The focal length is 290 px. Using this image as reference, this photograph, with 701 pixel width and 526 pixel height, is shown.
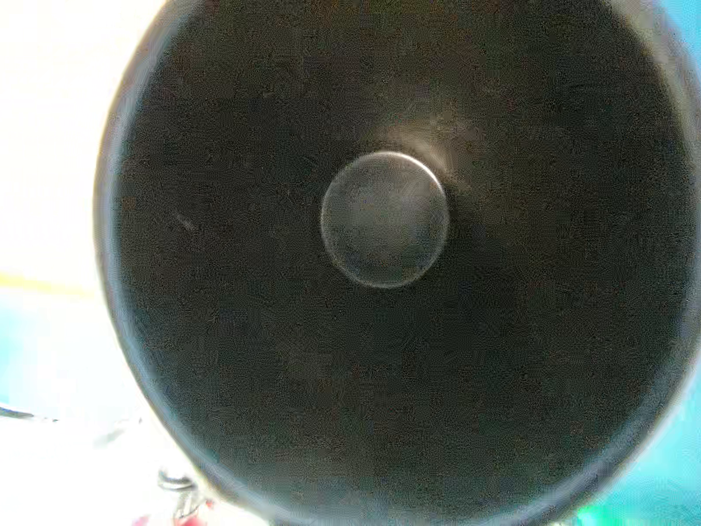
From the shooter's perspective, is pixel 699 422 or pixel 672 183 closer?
pixel 672 183

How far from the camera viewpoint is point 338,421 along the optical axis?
2.52 inches

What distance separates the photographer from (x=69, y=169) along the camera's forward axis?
0.174m

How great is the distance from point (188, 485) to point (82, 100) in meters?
0.209

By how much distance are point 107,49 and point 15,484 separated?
0.269 metres

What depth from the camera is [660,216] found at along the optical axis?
0.047m

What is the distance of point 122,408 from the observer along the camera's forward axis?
0.199 metres

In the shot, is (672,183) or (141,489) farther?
(141,489)

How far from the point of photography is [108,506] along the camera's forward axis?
211 mm

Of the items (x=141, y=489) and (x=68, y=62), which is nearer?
(x=68, y=62)

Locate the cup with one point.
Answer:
[385, 218]

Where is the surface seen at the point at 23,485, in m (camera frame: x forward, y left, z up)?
(0.217, 0.218, -0.138)

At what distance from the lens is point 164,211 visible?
0.054m

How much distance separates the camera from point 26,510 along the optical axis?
0.719 ft

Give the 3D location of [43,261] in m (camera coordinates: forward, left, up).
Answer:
(0.186, 0.185, 0.002)

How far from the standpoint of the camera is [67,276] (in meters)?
0.187

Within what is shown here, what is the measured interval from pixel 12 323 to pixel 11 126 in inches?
4.44

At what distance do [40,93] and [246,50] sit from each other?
0.202 m
